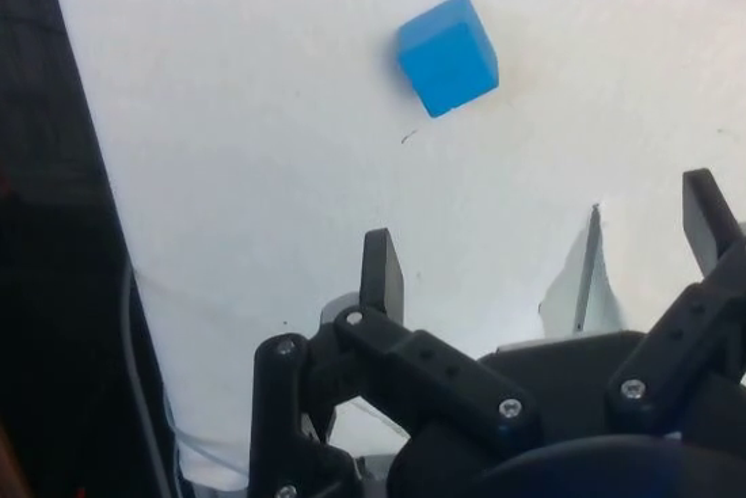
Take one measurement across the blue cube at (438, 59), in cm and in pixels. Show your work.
Real size ~ 5.5 cm
Edge pixels: (408, 75), (486, 36)
Size in the image = sqrt((486 - 408)**2 + (75 - 36)**2) = 87 px
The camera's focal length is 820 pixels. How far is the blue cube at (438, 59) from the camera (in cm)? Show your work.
Depth = focal length * real size / size in the image = 820 * 5.5 / 87 = 51.8 cm
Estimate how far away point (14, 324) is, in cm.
134.2
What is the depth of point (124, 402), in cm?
119.2
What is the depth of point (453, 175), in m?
0.631
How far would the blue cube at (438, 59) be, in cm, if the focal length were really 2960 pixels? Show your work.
Depth = focal length * real size / size in the image = 2960 * 5.5 / 87 = 187.1 cm
